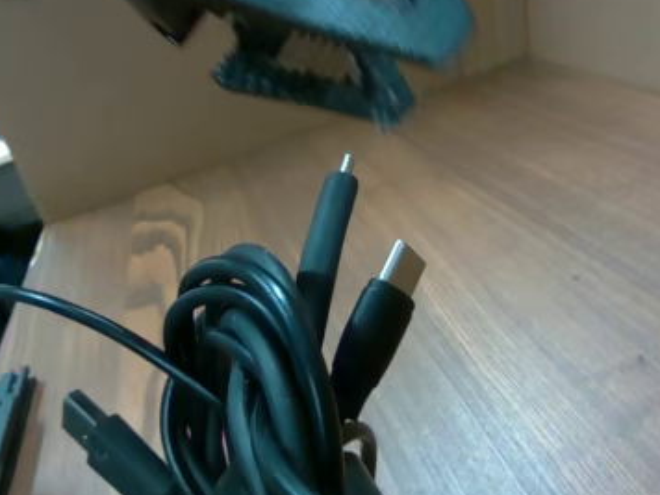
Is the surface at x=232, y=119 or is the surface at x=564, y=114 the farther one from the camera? the surface at x=232, y=119
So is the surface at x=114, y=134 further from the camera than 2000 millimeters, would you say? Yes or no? no
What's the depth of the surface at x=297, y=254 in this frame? 616 millimeters
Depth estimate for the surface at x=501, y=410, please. 387 millimeters
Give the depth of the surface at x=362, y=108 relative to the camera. 238 millimeters
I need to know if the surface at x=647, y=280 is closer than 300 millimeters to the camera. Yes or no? no
